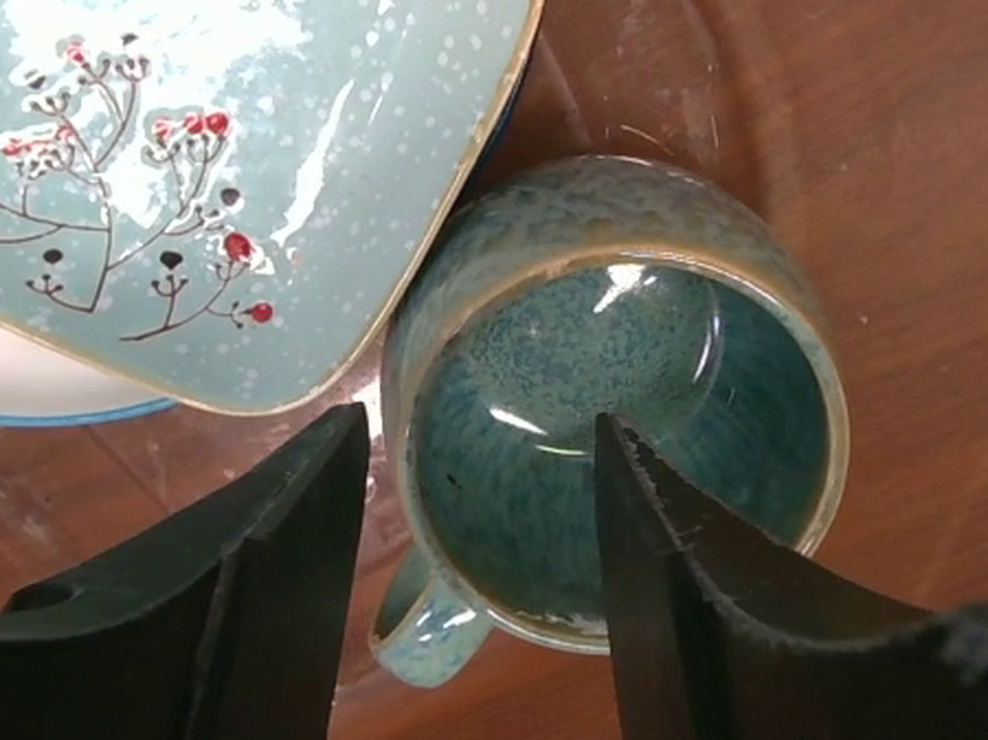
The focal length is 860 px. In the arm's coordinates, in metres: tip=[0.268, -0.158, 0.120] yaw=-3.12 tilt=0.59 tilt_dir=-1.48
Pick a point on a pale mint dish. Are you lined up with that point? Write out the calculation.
Pale mint dish: pixel (172, 27)
Where the gripper would land: (508, 279)
Gap right in the picture ≈ -0.069 m
Gap up in the picture ≈ 0.068 m
Picture right, in the arm's axes = (cos(yaw), sin(yaw)) = (cos(-3.12), sin(-3.12)) = (-1.000, -0.022)
Picture up, in the arm's axes = (-sin(yaw), cos(yaw)) = (0.022, -1.000)
Move = gap right × picture right + gap up × picture up = -0.069 × (-1.000, -0.022) + 0.068 × (0.022, -1.000) = (0.070, -0.066) m
New position = tip + move = (0.268, -0.158) + (0.070, -0.066) = (0.338, -0.224) m
Distance to move = √(0.070² + (-0.066)²) = 0.096 m
Lined up (within 0.02 m)? 0.096 ≥ 0.02, so no
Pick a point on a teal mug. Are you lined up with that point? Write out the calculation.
Teal mug: pixel (719, 365)
Where the gripper would land: (508, 279)
Gap right in the picture ≈ 0.061 m
Gap up in the picture ≈ -0.020 m
Picture right, in the arm's axes = (cos(yaw), sin(yaw)) = (cos(-3.12), sin(-3.12)) = (-1.000, -0.022)
Picture up, in the arm's axes = (-sin(yaw), cos(yaw)) = (0.022, -1.000)
Move = gap right × picture right + gap up × picture up = 0.061 × (-1.000, -0.022) + (-0.020) × (0.022, -1.000) = (-0.061, 0.019) m
New position = tip + move = (0.268, -0.158) + (-0.061, 0.019) = (0.207, -0.139) m
Distance to move = √((-0.061)² + 0.019²) = 0.064 m
Lined up (within 0.02 m)? 0.064 ≥ 0.02, so no
